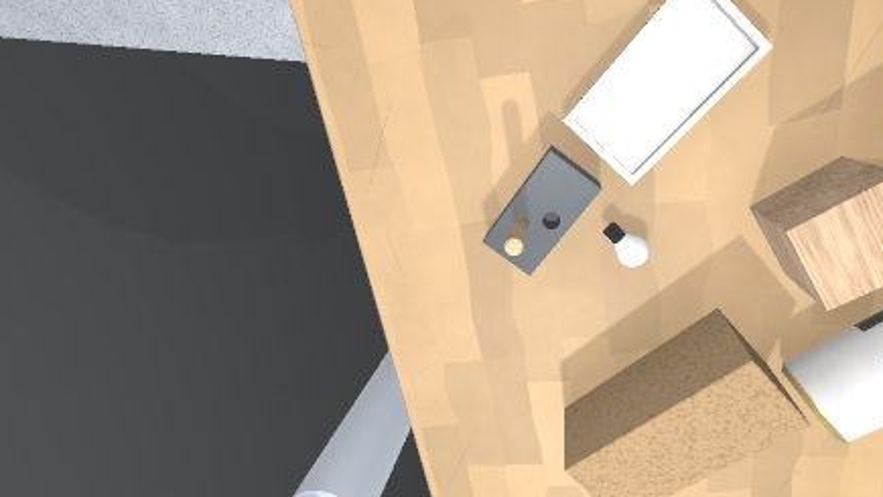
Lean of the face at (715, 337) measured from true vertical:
0 deg
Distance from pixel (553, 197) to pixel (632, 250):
0.070 m
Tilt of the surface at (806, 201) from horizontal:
90 deg
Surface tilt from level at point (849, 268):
0 deg
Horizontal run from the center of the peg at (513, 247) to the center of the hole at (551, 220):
0.021 m
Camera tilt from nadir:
24 deg
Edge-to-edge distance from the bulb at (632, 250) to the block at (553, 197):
0.024 m
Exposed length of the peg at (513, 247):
0.057 m
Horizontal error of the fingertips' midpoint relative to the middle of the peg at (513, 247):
0.011 m
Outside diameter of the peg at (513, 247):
0.011 m
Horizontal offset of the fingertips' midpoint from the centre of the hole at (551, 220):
0.011 m
